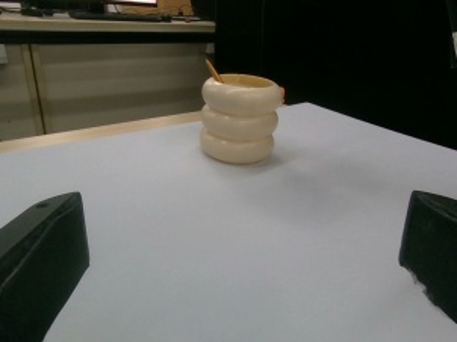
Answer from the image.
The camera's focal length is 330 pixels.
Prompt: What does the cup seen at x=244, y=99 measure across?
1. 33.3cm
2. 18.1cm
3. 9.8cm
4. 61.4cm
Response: 3

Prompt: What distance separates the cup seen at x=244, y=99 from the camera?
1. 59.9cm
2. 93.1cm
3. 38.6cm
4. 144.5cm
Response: 3

